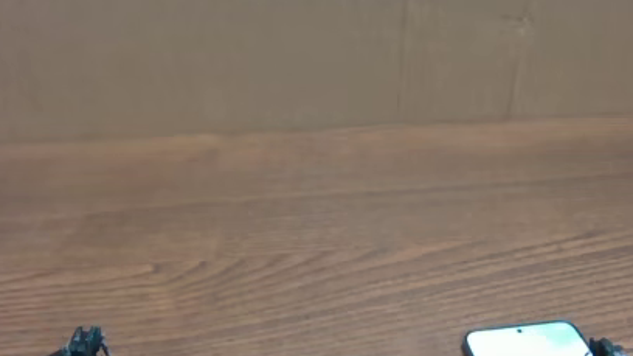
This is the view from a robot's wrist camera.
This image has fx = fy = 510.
**What's the camera's distance to the brown cardboard wall at x=315, y=20? No need to be exact.**
about 576 mm

**depth check: point x=379, y=115 beyond point x=464, y=165? (yes/no)**
yes

**How long would a straight line from the brown cardboard wall at x=315, y=20 to point x=379, y=115 be? No need to be exact.**
about 139 mm

**Determine whether point x=470, y=294 is positioned at a distance of less than 260 mm from the camera. (yes/no)**
no

**Is point x=428, y=251 more in the foreground than point x=228, y=24? (yes/no)**
yes

**Does point x=217, y=205 lie beyond 640 mm of the camera? (yes/no)**
no

**How far is point x=280, y=52 from where the picture was taken? No need to be exact.**
about 588 mm

